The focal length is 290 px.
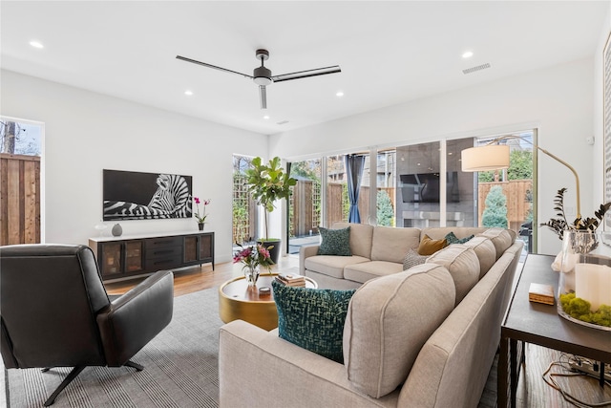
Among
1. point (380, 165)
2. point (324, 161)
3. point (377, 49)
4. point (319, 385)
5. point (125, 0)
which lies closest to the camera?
point (319, 385)

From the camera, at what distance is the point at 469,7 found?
7.61 ft

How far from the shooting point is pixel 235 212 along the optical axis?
6.11 metres

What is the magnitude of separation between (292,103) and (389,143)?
173 centimetres

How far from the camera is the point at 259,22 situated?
2527mm

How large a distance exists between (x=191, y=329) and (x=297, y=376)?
209 centimetres

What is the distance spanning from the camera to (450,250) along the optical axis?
152cm

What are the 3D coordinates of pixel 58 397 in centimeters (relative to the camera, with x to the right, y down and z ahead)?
(-150, 117, 175)

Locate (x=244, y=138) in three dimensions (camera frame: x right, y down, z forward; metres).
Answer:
(-1.31, -1.43, 6.24)

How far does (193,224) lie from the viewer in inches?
212

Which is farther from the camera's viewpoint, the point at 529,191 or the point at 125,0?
the point at 529,191

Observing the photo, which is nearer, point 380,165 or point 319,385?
point 319,385

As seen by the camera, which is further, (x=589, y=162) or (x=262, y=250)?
(x=589, y=162)

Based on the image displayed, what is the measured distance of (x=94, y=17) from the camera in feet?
8.12

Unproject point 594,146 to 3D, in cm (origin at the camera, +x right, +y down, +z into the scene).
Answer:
(307, -61, 306)

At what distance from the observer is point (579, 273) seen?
111 cm

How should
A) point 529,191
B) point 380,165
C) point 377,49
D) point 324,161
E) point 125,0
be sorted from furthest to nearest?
point 324,161 > point 380,165 > point 529,191 > point 377,49 > point 125,0

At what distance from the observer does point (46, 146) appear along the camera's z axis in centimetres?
380

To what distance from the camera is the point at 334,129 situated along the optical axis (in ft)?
18.2

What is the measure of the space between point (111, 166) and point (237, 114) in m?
2.16

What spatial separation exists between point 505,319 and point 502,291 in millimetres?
575

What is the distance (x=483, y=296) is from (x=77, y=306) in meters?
2.06

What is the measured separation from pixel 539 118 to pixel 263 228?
209 inches
